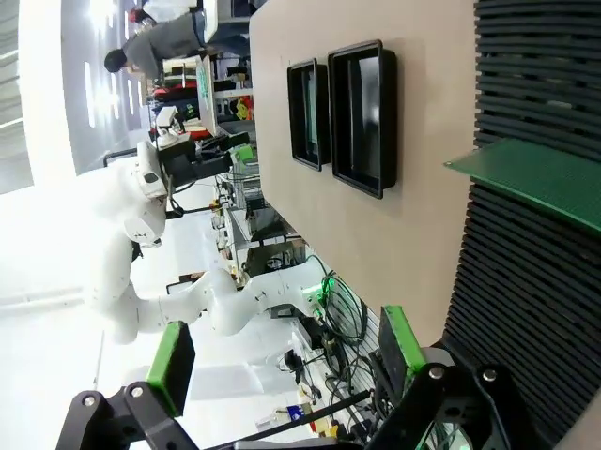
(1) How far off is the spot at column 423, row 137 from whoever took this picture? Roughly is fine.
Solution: about 34cm
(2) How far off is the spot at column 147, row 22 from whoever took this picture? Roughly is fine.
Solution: about 343cm
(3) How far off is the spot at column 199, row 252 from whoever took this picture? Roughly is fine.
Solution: about 267cm
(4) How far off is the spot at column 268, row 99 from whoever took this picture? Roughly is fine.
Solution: about 87cm
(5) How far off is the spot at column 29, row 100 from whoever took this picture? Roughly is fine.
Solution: about 279cm
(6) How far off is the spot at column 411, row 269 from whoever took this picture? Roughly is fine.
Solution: about 41cm
